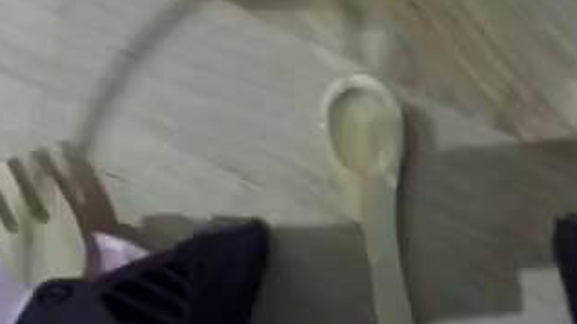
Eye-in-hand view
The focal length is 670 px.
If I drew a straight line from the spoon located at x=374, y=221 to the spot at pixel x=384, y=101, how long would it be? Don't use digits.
four centimetres
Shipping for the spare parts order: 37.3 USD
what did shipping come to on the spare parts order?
Shipping was 37.3 USD.
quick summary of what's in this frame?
A blurry wrist-cam view of a pale spoon lying on a wood-grain surface, with a fork at the left and dark gripper fingers at the edges.
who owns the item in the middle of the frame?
Can't tell from the photo
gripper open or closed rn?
Open
